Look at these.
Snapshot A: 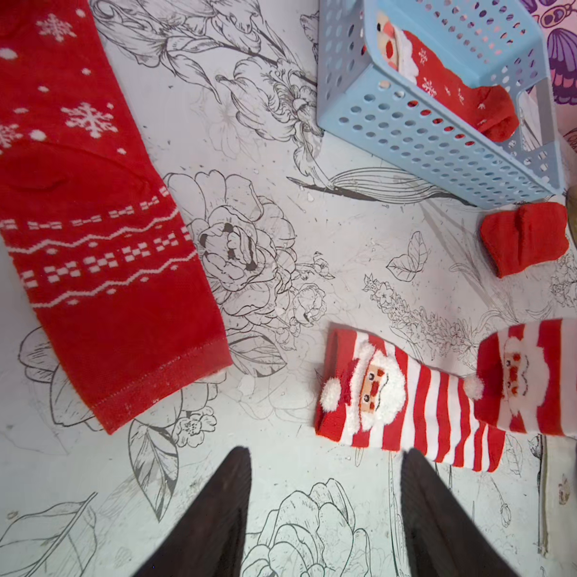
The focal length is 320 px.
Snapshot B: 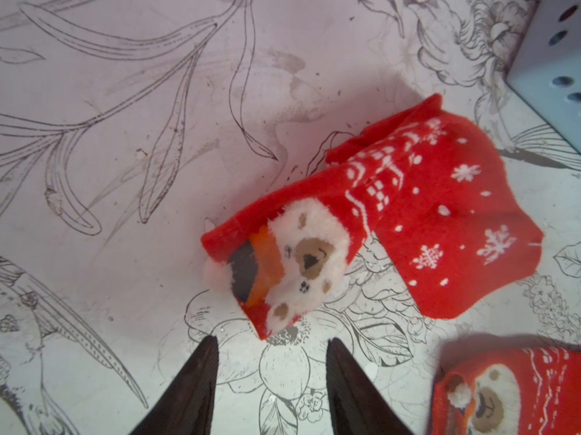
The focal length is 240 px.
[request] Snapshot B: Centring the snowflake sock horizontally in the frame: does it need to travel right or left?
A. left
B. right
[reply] A
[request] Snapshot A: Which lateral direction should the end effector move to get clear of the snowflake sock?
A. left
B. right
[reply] B
